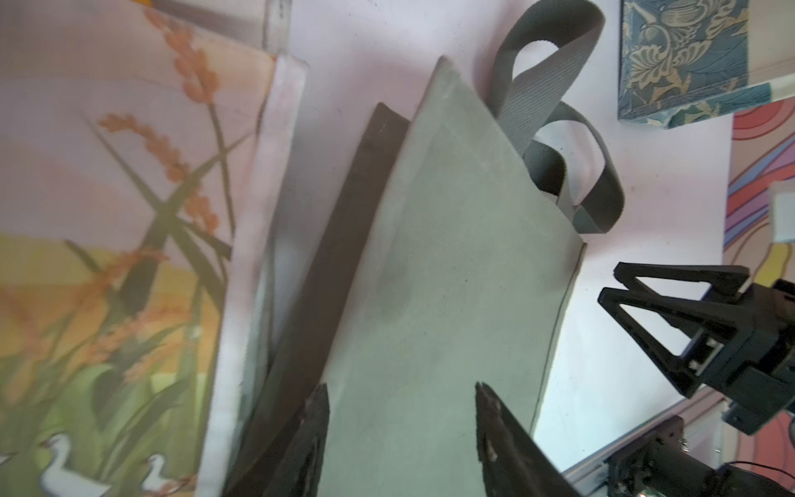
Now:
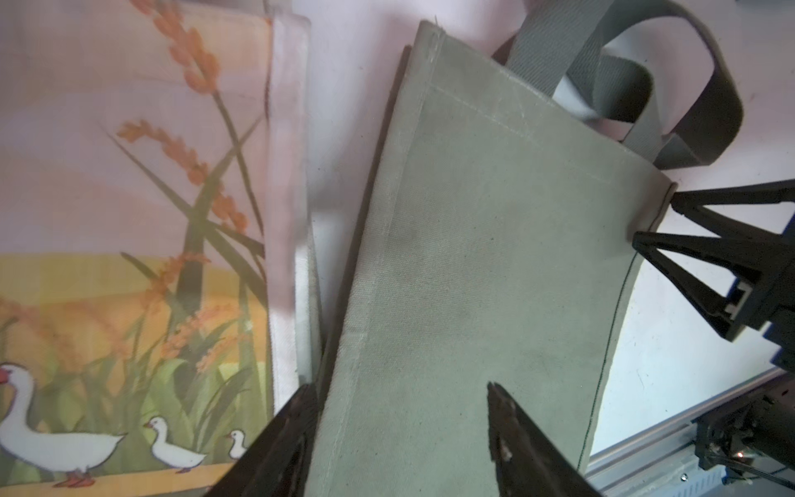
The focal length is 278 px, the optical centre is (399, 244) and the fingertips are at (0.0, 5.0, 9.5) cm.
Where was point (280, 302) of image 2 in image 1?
[238, 308]
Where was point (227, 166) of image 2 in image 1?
[209, 169]
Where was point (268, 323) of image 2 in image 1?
[220, 330]
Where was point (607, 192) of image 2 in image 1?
[546, 246]
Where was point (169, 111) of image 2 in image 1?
[160, 111]
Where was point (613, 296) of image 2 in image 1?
[546, 339]
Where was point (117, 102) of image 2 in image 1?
[106, 95]
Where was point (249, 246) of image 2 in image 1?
[216, 247]
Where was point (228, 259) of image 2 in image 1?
[189, 258]
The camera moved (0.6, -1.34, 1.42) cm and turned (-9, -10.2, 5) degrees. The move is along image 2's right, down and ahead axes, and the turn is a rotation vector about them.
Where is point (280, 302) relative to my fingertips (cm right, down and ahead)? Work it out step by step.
In image 1: (238, 308)
Lens distortion: small
Corrected for the turn = (238, 308) rotated by (9, 10.2, -5) degrees = (305, 270)
Shift in y = 270 - 302 = -32 px
Pixels from centre = 270 - 244 = 26 px
Depth = (focal length × move down - pixels from centre × move ahead) / shift = (278 × (-1.34) - 26 × 1.42) / (-32) = (-372.52 - 36.92) / (-32) = -409.44 / (-32) = 12.8 cm
Right of the camera ≈ -5.5 cm
Down from the camera ≈ 2.5 cm
From the fingertips = (right, down, depth) - fingertips = (-5.5, 2.5, 12.8) - (0.0, 5.0, 9.5) = (-5.5, -2.5, 3.3) cm
If I closed now, would that point be between the fingertips? no
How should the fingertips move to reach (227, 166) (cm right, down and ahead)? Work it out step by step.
In image 1: (209, 169)
Lens distortion: small
Corrected for the turn = (209, 169) rotated by (9, 10.2, -5) degrees = (260, 144)
Shift in x = 260 - 227 = 33 px
Pixels from centre = 260 - 399 = -139 px
Depth = (focal length × move right - pixels from centre × move ahead) / shift = (278 × 0.6 - (-139) × 1.42) / 33 = (166.8 - (-197.38)) / 33 = 364.18 / 33 = 11.0 cm
Right of the camera ≈ -6.8 cm
Down from the camera ≈ -2.9 cm
From the fingertips = (right, down, depth) - fingertips = (-6.8, -2.9, 11.0) - (0.0, 5.0, 9.5) = (-6.8, -7.9, 1.5) cm
If I closed now, would that point be between the fingertips? no
